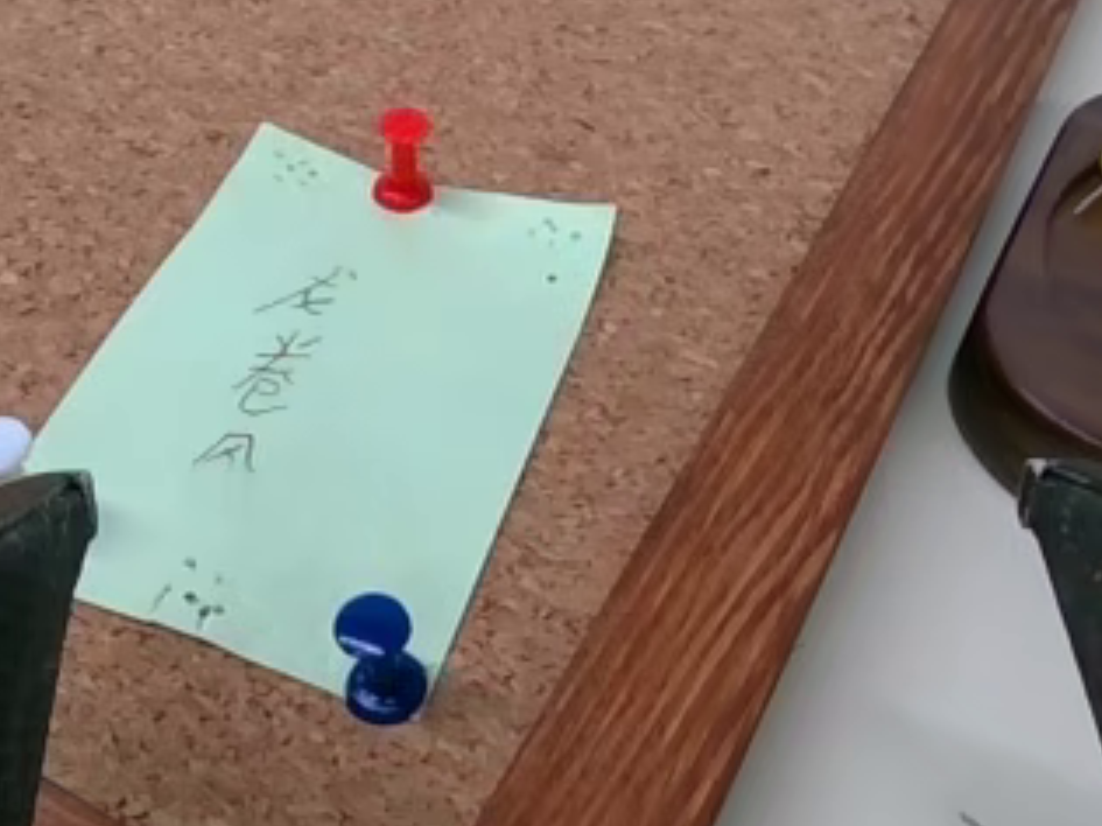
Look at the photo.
For the green note, the width is 5.0 cm.
Checking the blue pushpin at pixel <390, 684> against the green note, the one with less depth is the blue pushpin.
